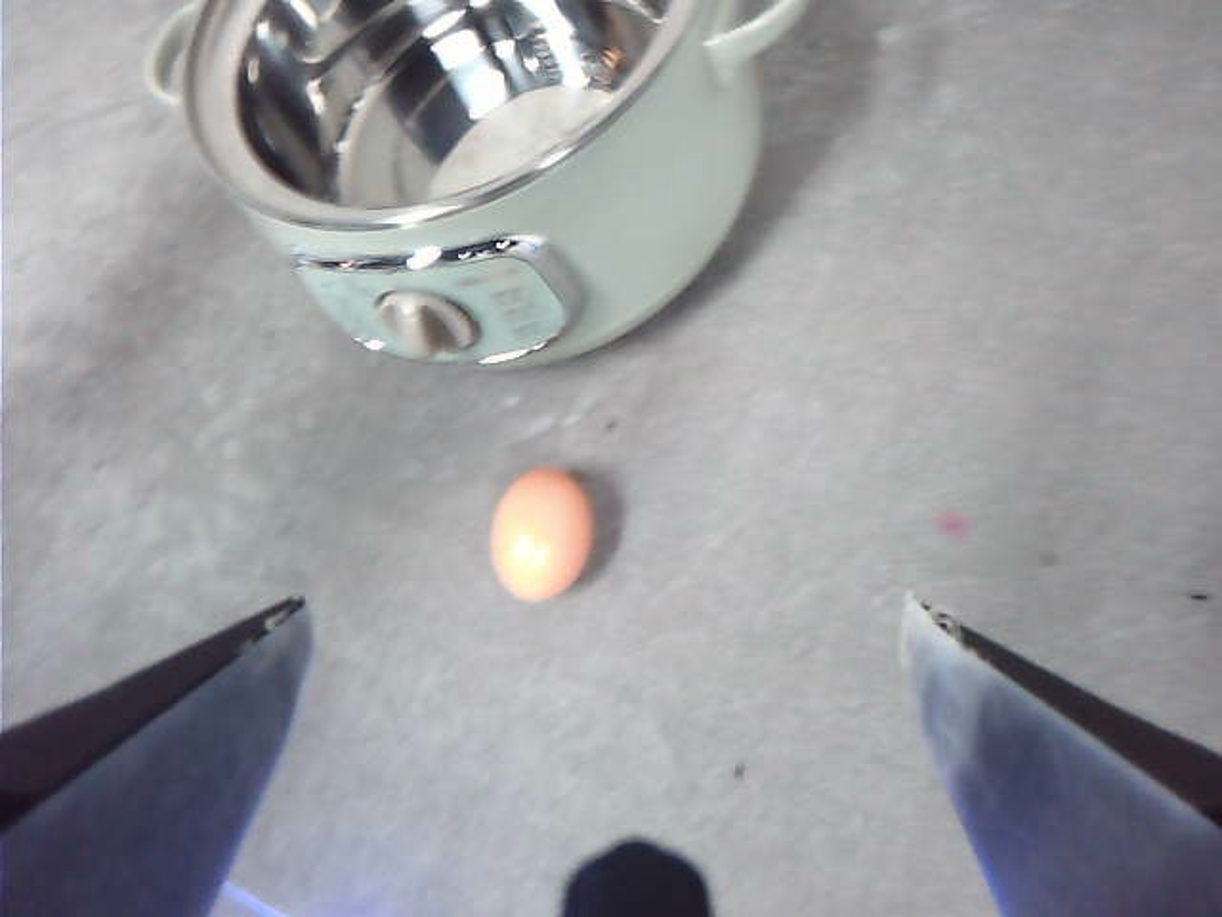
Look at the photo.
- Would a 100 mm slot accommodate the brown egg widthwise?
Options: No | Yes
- Yes
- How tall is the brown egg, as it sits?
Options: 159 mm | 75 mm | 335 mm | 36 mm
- 36 mm
